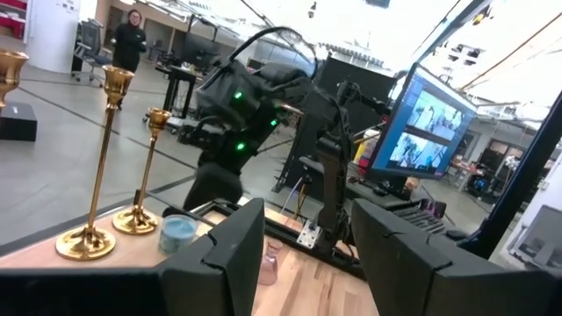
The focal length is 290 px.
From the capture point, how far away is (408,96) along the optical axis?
1.088 m

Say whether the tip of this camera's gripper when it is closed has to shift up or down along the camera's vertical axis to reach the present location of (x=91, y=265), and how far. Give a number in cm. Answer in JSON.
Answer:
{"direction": "down", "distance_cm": 11.7}

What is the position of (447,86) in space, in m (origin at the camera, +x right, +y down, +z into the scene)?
(0.712, -0.324, 1.226)

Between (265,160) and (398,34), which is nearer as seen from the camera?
(265,160)

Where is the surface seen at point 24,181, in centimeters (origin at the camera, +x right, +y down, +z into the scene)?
(-176.9, 13.8, 191.8)

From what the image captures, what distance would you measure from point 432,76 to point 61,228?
2.105m

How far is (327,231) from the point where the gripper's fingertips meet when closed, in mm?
669

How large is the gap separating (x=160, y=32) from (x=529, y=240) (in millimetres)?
5623

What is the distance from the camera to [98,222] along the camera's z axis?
444 mm

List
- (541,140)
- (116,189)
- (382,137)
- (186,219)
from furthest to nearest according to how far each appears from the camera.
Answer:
(116,189) → (382,137) → (541,140) → (186,219)

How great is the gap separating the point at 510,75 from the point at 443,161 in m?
3.783

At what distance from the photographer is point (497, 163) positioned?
4.182 m

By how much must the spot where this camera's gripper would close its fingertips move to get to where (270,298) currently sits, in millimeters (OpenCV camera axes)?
(-36, 247, 437)

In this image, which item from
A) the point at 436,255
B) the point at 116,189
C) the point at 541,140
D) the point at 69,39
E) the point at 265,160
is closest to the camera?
the point at 436,255

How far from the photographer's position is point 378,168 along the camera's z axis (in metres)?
1.173

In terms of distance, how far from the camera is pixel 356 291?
0.639 metres

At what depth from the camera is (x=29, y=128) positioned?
244.4 cm

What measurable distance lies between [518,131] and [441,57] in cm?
156.1

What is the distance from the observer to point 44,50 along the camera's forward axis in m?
4.153

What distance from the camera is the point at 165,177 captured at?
2514 millimetres

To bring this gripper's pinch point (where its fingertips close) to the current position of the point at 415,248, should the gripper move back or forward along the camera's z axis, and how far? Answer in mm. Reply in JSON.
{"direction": "back", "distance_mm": 43}

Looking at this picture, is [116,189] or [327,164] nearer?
[327,164]

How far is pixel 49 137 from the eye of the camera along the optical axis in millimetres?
2544

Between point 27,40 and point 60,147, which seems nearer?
point 60,147

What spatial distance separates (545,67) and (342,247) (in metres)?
4.869

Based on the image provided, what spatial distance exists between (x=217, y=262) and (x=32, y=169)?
2709mm

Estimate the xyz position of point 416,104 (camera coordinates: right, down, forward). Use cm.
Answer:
(53.8, -23.0, 114.3)
